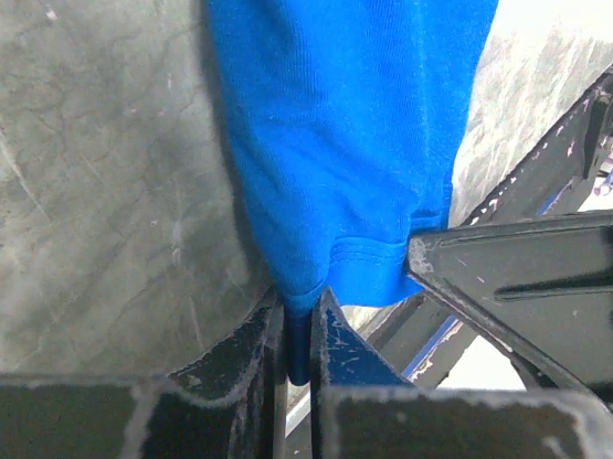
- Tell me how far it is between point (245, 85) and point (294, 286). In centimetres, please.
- The distance is about 5.2 cm.
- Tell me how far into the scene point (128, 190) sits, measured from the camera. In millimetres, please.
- Maybe 102 mm.
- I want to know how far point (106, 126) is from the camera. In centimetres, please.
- That's 9.3 cm.
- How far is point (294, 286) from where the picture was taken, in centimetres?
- About 12.5 cm from the camera.
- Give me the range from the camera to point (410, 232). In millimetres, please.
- I'd estimate 153 mm.
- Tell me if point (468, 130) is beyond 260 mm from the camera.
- Nope
